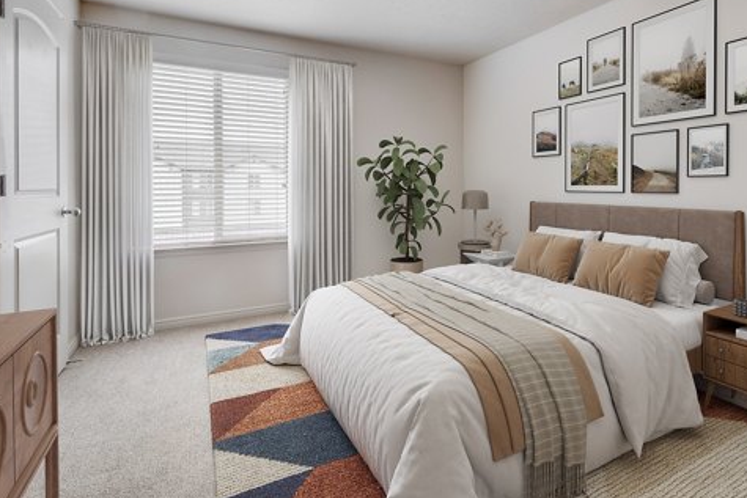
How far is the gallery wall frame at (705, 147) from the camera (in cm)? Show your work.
Edge pixels: (708, 124), (708, 177)
Physical span: about 34.5 cm
Span in pixels = 177 - 124 = 53 px
Focal length: about 420 px
Depth = focal length * physical span / span in pixels = 420 * 34.5 / 53 = 273.4 cm
